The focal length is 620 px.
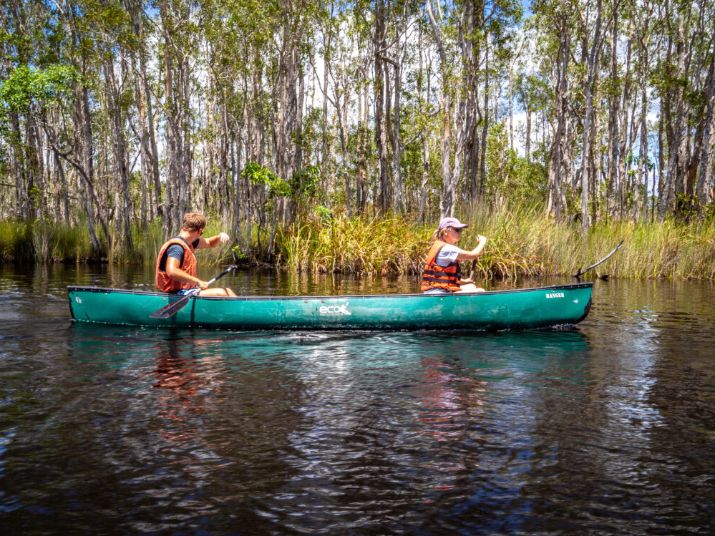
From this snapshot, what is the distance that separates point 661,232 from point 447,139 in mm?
6054

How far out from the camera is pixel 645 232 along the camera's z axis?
15.7 m

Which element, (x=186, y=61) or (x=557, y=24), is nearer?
(x=557, y=24)

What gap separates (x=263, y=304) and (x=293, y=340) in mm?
597

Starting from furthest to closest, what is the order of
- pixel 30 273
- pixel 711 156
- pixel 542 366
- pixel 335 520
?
pixel 711 156, pixel 30 273, pixel 542 366, pixel 335 520

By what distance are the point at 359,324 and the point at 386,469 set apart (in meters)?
4.45

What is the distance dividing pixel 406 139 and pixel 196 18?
12850mm

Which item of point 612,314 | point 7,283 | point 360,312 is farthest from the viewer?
point 7,283

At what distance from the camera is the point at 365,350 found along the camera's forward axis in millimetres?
6778

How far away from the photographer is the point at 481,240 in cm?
742

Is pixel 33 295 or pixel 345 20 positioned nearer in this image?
pixel 33 295

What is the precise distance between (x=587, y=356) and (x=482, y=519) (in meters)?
4.13

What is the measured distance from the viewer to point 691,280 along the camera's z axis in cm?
1618

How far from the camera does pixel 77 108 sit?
26581mm

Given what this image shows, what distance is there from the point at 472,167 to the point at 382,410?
2034 centimetres

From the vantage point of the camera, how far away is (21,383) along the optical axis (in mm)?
5127

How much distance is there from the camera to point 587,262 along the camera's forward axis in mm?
15520

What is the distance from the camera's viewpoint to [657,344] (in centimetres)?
707

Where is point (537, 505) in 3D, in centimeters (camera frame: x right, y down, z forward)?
(85, 111, 290)

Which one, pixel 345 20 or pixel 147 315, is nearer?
pixel 147 315

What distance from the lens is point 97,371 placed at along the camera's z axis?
5631 mm

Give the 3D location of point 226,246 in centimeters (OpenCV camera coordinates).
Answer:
(-401, -66, 1896)

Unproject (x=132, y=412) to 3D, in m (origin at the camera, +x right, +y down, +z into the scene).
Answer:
(-1.59, 1.03, 4.40)
